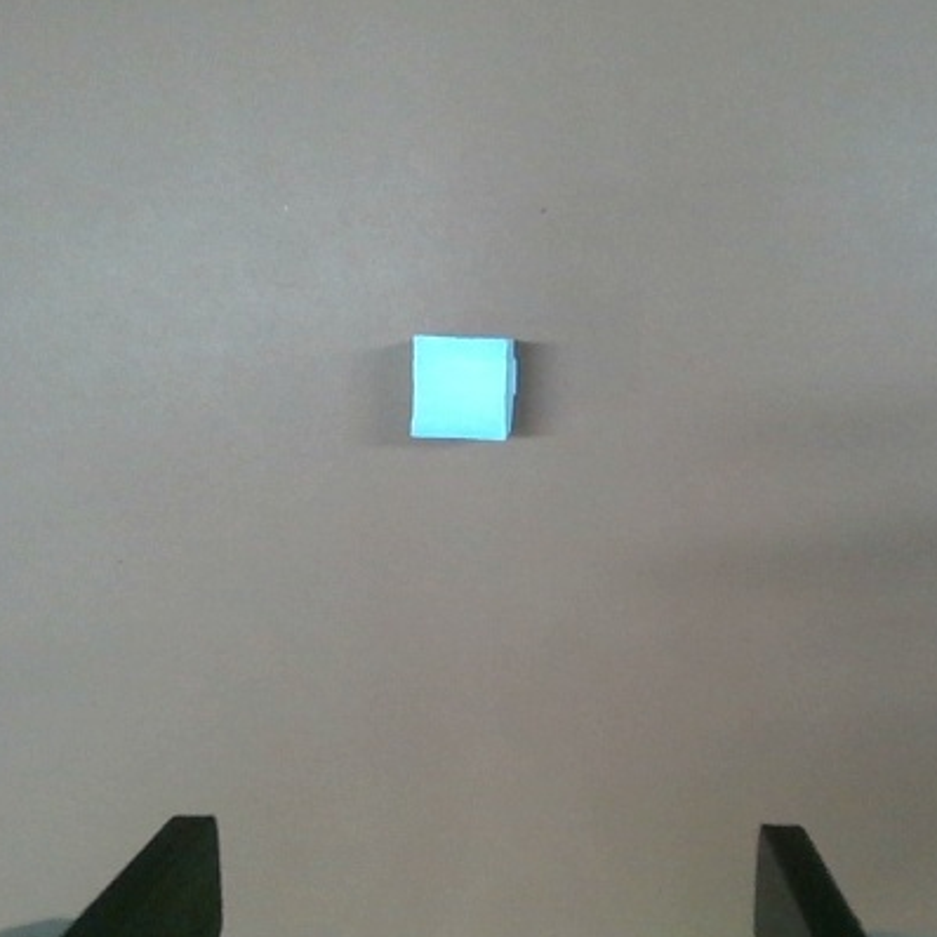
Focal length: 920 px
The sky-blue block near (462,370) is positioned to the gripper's left.
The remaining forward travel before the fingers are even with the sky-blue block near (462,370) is 15.8in.
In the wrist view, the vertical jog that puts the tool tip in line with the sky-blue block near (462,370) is 4.9in up.
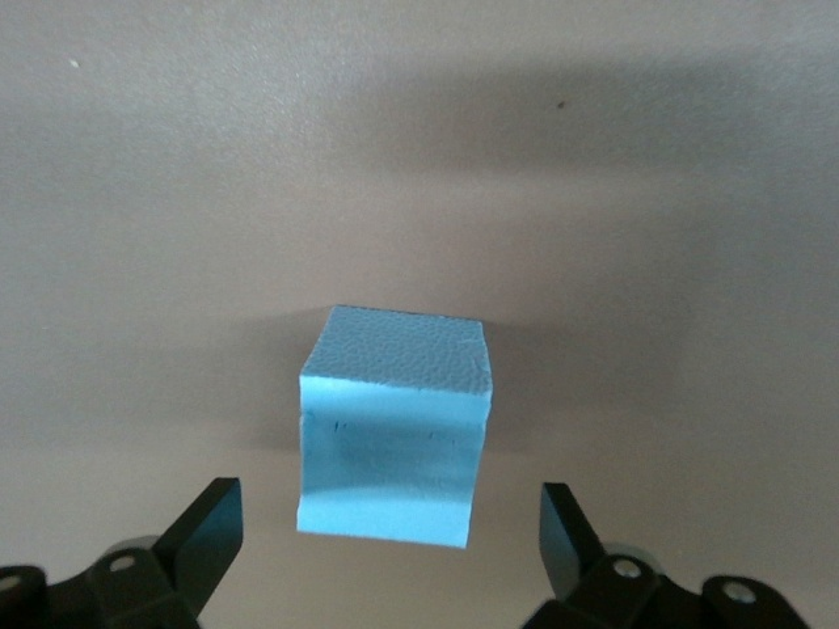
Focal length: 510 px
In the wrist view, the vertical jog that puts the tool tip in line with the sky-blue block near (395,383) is 1.8in up.
